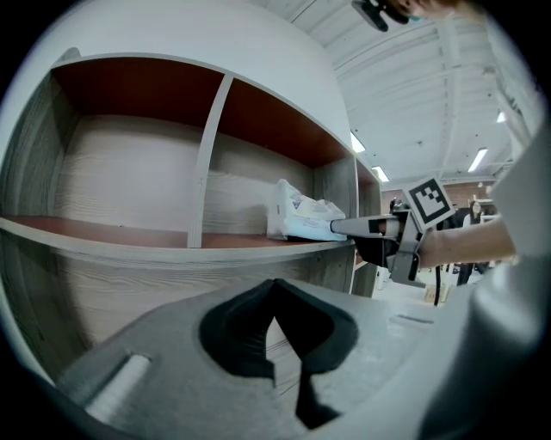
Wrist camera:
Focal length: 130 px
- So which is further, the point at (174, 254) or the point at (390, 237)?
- The point at (390, 237).
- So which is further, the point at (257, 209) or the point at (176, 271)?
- The point at (257, 209).
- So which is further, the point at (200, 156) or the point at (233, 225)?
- The point at (233, 225).
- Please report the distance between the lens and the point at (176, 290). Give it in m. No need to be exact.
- Around 0.18 metres.
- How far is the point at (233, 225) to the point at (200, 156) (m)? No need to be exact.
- Around 0.16 metres.
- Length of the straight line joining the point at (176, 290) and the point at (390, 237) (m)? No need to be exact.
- Around 0.37 metres.
